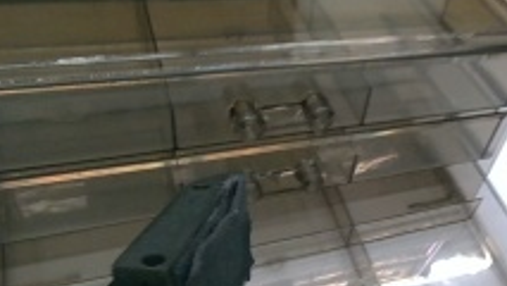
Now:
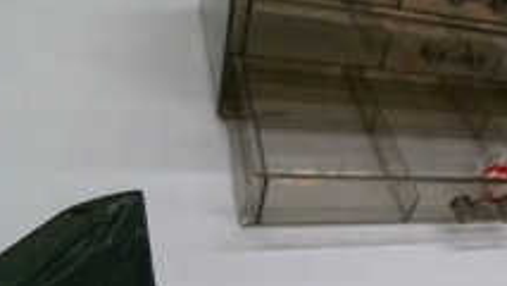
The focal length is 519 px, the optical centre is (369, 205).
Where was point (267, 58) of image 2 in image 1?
[6, 242]
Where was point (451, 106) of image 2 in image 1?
[318, 196]
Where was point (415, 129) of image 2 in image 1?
[264, 251]
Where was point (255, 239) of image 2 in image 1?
out of view
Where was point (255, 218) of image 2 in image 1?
out of view
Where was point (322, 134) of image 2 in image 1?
out of view
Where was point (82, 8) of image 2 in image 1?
out of view
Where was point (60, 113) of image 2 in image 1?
out of view
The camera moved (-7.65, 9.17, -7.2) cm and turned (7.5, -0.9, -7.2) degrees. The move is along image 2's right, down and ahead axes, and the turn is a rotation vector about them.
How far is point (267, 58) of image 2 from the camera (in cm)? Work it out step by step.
Match in image 1: (6, 242)
Lens distortion: small
With the camera's turn undone = (6, 242) rotated by (-7.5, 0.9, 7.2) degrees = (8, 265)
Shift in x = 8 - 267 = -259 px
Pixels from centre = 8 - 369 = -361 px
Depth = (focal length * move right - pixels from centre * move ahead) / shift = (519 * (-7.65) - (-361) * (-7.2)) / (-259) = (-3970.35 - 2599.2) / (-259) = -6569.55 / (-259) = 25.4 cm
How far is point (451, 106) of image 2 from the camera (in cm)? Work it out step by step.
Match in image 1: (318, 196)
Lens distortion: small
With the camera's turn undone = (318, 196) rotated by (-7.5, 0.9, 7.2) degrees = (323, 258)
Shift in y = 258 - 106 = 152 px
Pixels from centre = 258 - 205 = 53 px
Depth = (focal length * move down - pixels from centre * move ahead) / shift = (519 * 9.17 - 53 * (-7.2)) / 152 = (4759.23 - (-381.6)) / 152 = 5140.83 / 152 = 33.8 cm
